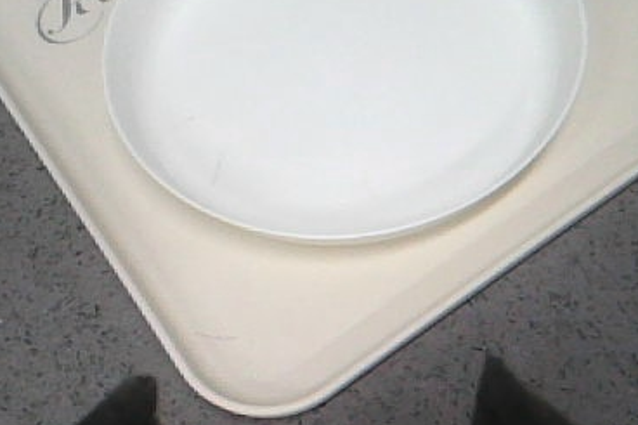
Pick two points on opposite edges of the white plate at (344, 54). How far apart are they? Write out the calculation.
Real size ≈ 18.1 cm
Edge pixels: (104, 53), (583, 53)
Size in the image = 583 - 104 = 479 px
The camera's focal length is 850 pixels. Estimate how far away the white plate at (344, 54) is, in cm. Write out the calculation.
Distance from the camera = focal length × real size / size in the image = 850 × 18.1 / 479 = 32.1 cm
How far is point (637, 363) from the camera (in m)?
0.270
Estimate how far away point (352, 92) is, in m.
0.331
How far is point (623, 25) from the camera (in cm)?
33.6
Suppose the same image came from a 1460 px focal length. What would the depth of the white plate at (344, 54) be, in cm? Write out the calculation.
Distance from the camera = focal length × real size / size in the image = 1460 × 18.1 / 479 = 55.2 cm
